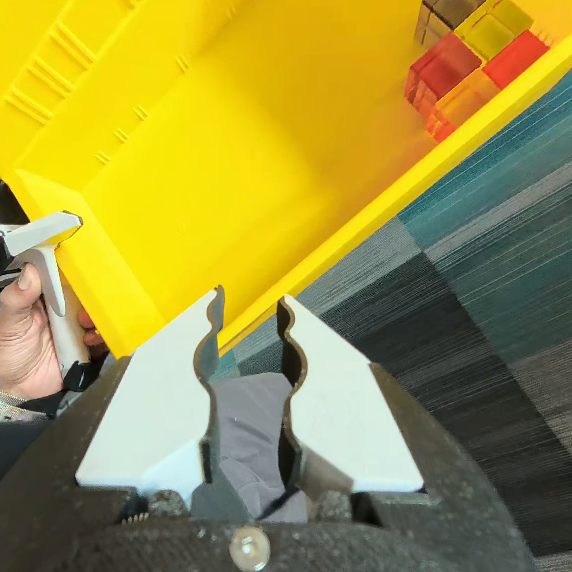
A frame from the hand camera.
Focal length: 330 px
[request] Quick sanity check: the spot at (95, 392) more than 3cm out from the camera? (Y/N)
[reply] Y
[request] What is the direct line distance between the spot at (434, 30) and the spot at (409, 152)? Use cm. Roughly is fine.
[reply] Roughly 7cm.
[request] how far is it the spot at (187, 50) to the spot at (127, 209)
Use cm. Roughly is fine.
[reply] I get 11cm.
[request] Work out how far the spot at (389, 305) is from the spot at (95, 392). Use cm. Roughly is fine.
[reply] approx 126cm
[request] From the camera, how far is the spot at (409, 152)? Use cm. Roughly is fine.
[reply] The camera is 21cm from the spot at (409, 152).
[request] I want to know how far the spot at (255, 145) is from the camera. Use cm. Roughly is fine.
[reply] Somewhere near 23cm.
